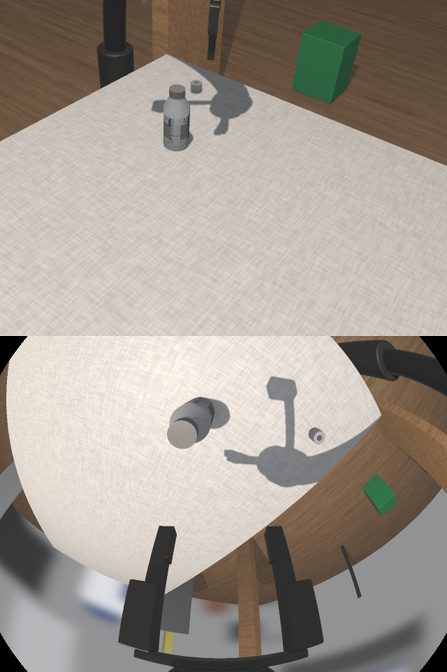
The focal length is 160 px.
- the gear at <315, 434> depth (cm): 22.9
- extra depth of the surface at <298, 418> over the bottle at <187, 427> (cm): 9.7
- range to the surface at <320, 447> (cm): 26.6
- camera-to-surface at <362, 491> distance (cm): 134.0
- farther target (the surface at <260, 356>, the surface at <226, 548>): surface at <226, 548>
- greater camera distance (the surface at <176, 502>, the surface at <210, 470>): surface at <176, 502>
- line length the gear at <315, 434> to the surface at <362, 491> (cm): 181.0
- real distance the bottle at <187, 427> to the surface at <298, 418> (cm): 20.6
